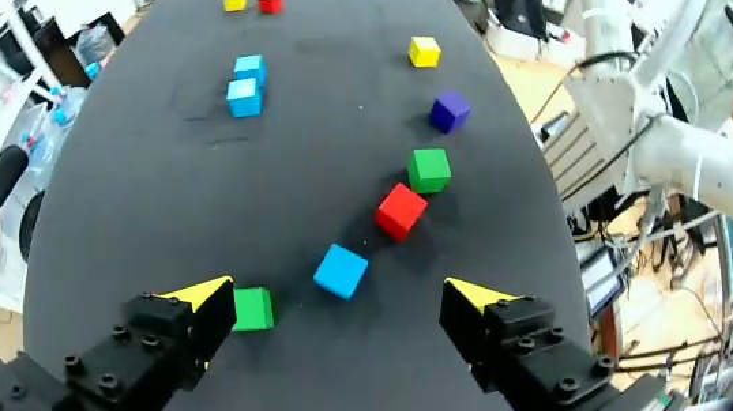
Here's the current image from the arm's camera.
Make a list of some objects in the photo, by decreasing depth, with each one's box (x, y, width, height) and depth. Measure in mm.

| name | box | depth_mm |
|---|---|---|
| yellow cube | [409, 37, 32, 31] | 326 |
| blue cube | [234, 54, 33, 34] | 308 |
| blue cube | [226, 78, 37, 40] | 284 |
| purple cube | [429, 91, 41, 42] | 274 |
| green cube | [407, 148, 44, 45] | 238 |
| red cube | [375, 184, 53, 58] | 221 |
| blue cube | [313, 244, 55, 55] | 198 |
| green cube | [233, 287, 41, 44] | 184 |

